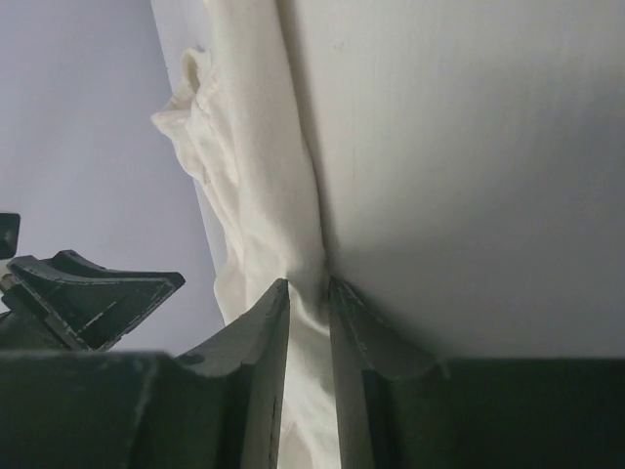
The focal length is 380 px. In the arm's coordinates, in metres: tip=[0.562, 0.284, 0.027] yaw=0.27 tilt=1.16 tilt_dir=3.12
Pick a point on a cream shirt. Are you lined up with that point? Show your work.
Cream shirt: at (254, 177)
Where the gripper would land if lowered vertically: (336, 276)
Error right in the picture: about -0.032 m
Error up in the picture: about 0.034 m
Picture right, in the arm's axes = (cos(yaw), sin(yaw)) = (cos(0.27), sin(0.27)) = (0.964, 0.267)
Picture up, in the arm's axes = (-sin(yaw), cos(yaw)) = (-0.267, 0.964)
Move = error right * picture right + error up * picture up = -0.032 * (0.964, 0.267) + 0.034 * (-0.267, 0.964) = (-0.040, 0.024) m
New position = tip + move = (0.562, 0.284) + (-0.040, 0.024) = (0.522, 0.308) m
Length of the move = sqrt((-0.040)^2 + 0.024^2) = 0.047 m
Lined up (within 0.02 m)? 0.047 >= 0.02, so no
